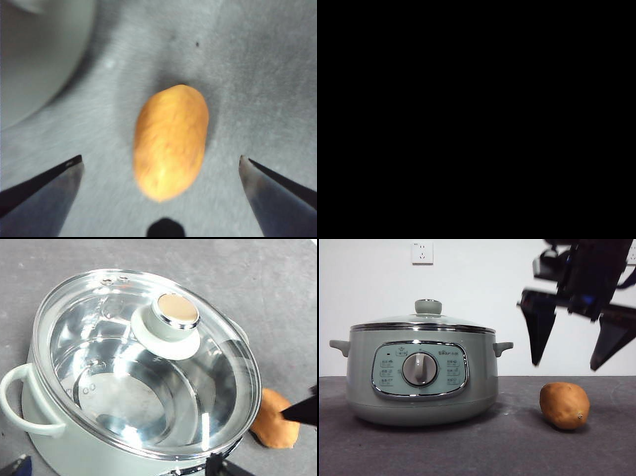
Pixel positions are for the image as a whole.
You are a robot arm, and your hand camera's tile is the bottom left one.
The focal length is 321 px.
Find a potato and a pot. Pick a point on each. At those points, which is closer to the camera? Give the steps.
Potato: at (274, 421), depth ≈ 45.0 cm
Pot: at (71, 449), depth ≈ 29.3 cm
Comparison: 29.3 < 45.0
Answer: pot
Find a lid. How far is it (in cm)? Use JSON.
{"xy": [101, 371], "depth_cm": 43.8}
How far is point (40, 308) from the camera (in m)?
0.315
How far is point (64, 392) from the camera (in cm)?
27.4
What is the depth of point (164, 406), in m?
0.440
